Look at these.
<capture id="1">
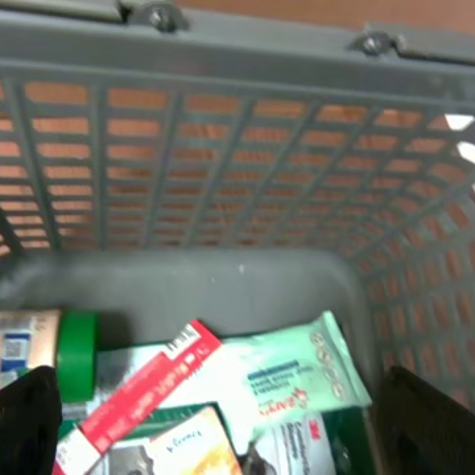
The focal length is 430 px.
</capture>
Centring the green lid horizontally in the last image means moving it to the right.
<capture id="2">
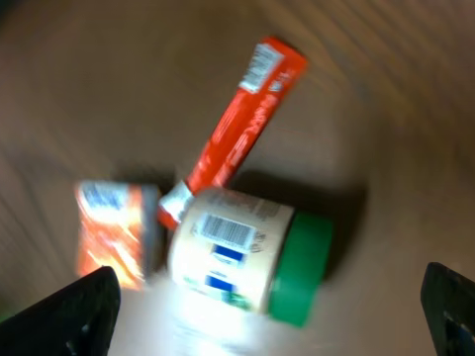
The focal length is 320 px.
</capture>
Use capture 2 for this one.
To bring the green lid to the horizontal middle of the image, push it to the left.
